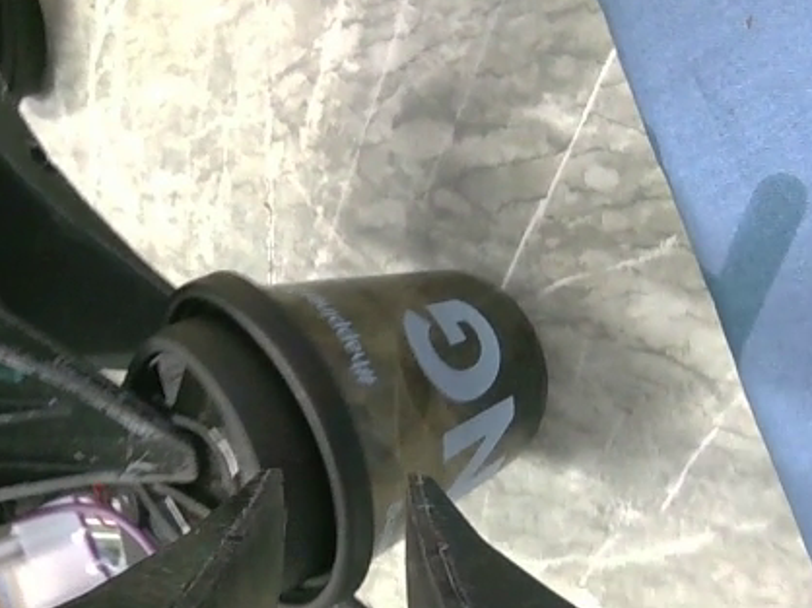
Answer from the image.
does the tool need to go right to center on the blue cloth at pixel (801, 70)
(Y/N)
Y
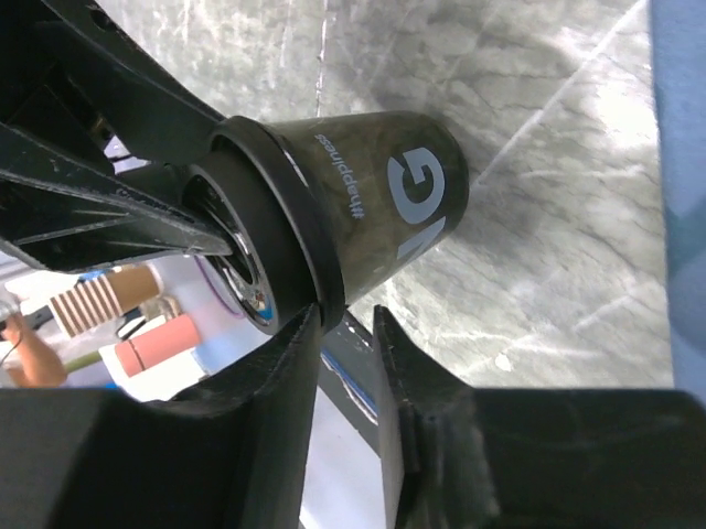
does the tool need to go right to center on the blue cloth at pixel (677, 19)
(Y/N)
Y
